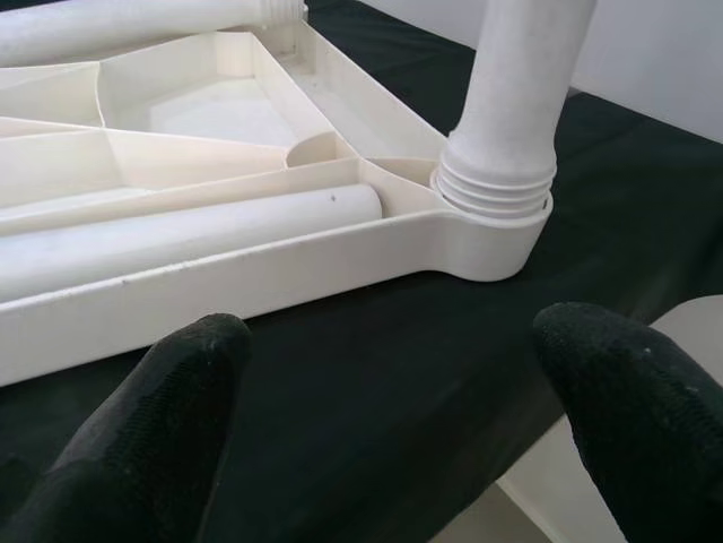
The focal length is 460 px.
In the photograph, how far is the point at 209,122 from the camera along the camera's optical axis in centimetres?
30.7

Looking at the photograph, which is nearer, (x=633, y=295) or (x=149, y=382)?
(x=149, y=382)

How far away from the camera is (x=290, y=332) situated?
0.19 m

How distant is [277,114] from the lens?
325 millimetres

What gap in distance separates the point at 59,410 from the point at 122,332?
0.116 feet

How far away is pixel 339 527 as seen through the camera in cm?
15.2

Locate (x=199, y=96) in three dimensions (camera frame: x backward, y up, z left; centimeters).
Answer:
(-32.9, 12.8, 12.3)

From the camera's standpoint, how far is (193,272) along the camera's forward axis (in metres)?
0.16

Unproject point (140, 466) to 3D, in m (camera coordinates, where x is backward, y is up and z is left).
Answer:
(-0.059, -0.026, 0.030)

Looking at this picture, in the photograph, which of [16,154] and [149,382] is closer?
[149,382]

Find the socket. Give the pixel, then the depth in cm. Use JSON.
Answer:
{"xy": [498, 215], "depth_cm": 18.8}

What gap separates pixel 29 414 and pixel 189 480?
0.428 ft

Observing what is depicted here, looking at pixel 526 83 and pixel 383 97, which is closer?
pixel 526 83

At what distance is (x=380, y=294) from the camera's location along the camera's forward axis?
212 millimetres

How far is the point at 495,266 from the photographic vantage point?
20.9cm

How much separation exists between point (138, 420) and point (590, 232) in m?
0.26

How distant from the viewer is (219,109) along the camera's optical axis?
1.058 ft
